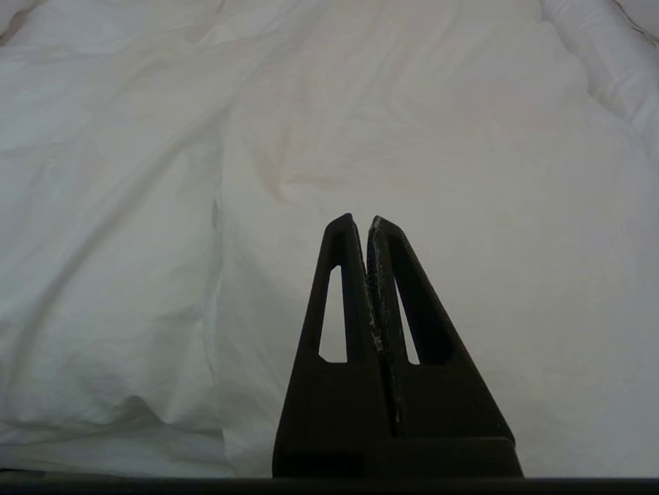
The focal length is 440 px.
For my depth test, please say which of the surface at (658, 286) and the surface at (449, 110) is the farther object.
the surface at (449, 110)
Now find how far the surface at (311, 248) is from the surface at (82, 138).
27.2 centimeters
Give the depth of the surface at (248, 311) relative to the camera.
28.9 centimeters
